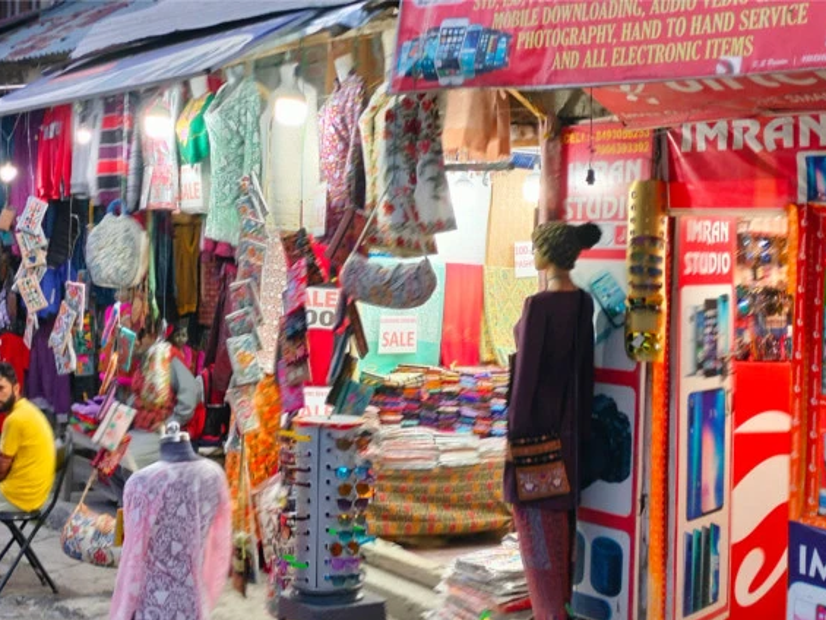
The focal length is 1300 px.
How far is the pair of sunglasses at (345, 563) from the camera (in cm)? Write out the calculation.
Edges: (324, 563), (361, 564)
Physical span ≈ 14.5 cm
Span in pixels = √((361 − 324)² + (564 − 563)²) = 37 px
Depth = focal length × physical span ÷ span in pixels = 1300 × 14.5 ÷ 37 = 509.5 cm
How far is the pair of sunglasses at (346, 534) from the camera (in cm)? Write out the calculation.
Edges: (325, 529), (366, 535)
Physical span ≈ 16.4 cm
Span in pixels = √((366 − 325)² + (535 − 529)²) = 41 px
Depth = focal length × physical span ÷ span in pixels = 1300 × 16.4 ÷ 41 = 520.0 cm
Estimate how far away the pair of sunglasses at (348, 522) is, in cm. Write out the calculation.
Edges: (329, 523), (367, 524)
Physical span ≈ 14.9 cm
Span in pixels = √((367 − 329)² + (524 − 523)²) = 38 px
Depth = focal length × physical span ÷ span in pixels = 1300 × 14.9 ÷ 38 = 509.7 cm
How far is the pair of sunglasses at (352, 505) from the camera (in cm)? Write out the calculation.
Edges: (336, 504), (367, 504)
Physical span ≈ 12.2 cm
Span in pixels = 367 − 336 = 31 px
Depth = focal length × physical span ÷ span in pixels = 1300 × 12.2 ÷ 31 = 511.6 cm
